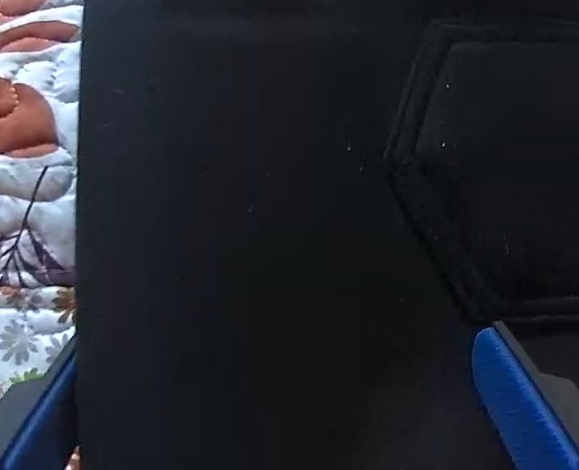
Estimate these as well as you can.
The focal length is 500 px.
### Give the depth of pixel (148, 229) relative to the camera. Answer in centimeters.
The camera sees pixel (148, 229) at a depth of 11.0 centimetres.

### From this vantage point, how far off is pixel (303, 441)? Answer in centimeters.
Pixel (303, 441) lies at roughly 10.9 centimetres from the camera.

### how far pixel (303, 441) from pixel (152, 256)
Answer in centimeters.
The 3D distance between pixel (303, 441) and pixel (152, 256) comes to 5.5 centimetres.

